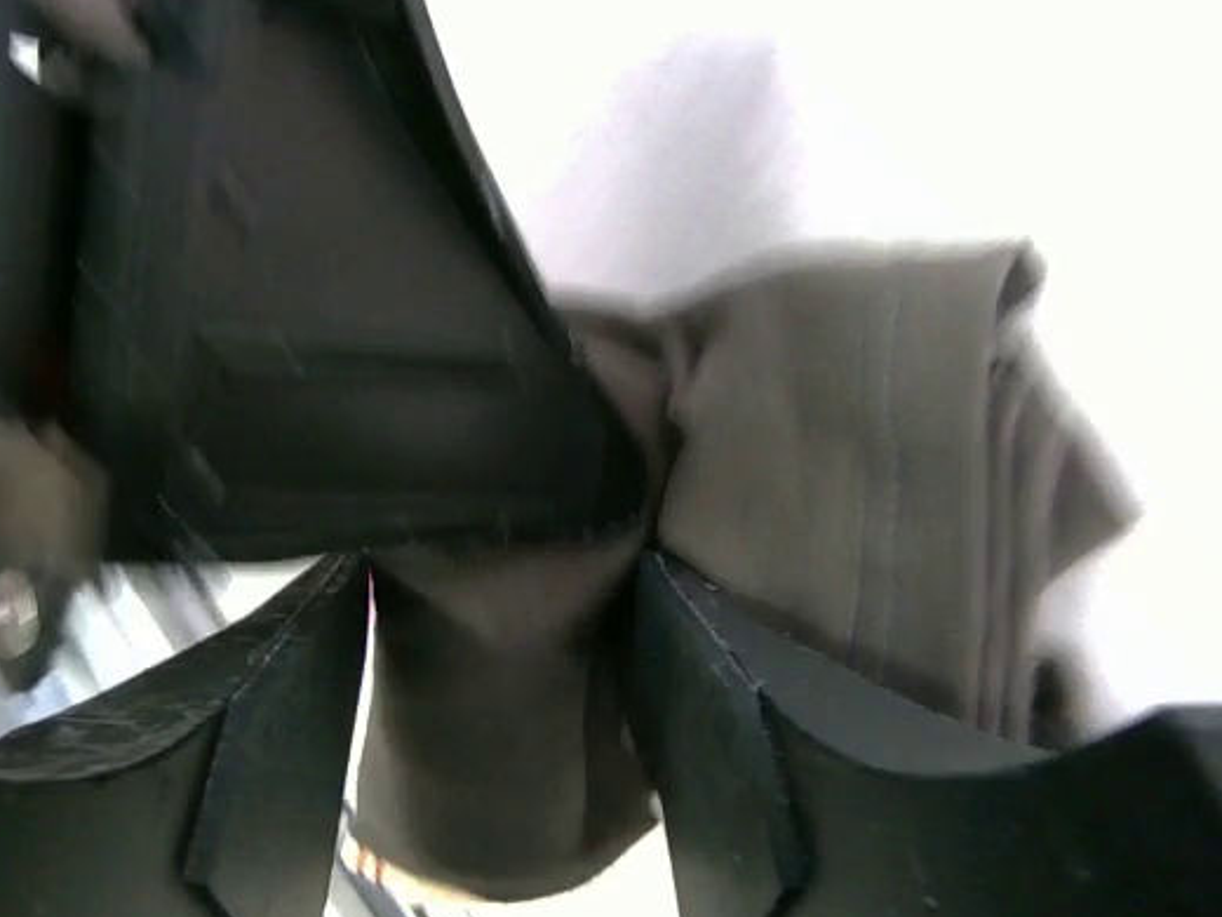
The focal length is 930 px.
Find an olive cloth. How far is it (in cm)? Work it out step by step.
Pixel: (875, 466)
Edge pixels: (378, 659), (1083, 426)
Apparent size = √((1083 − 378)² + (659 − 426)²) = 743 px
Physical size ≈ 10.5 cm
Depth = focal length × physical size ÷ apparent size = 930 × 10.5 ÷ 743 = 13.1 cm
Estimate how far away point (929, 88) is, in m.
0.133
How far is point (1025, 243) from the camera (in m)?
0.124
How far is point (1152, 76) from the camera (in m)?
0.117
